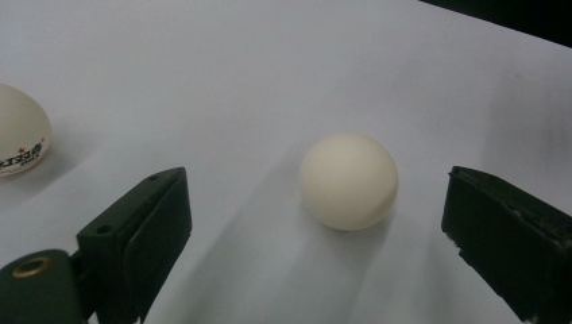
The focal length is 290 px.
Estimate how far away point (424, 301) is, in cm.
11.5
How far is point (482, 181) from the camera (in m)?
0.080
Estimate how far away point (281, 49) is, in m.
0.221
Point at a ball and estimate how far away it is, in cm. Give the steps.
Pixel: (348, 180)
Endpoints: (300, 182), (398, 182)
Size in pixels = 398 − 300 = 98 px
Real size ≈ 3.8 cm
Distance from the camera = focal length × real size / size in pixels = 290 × 3.8 / 98 = 11.2 cm
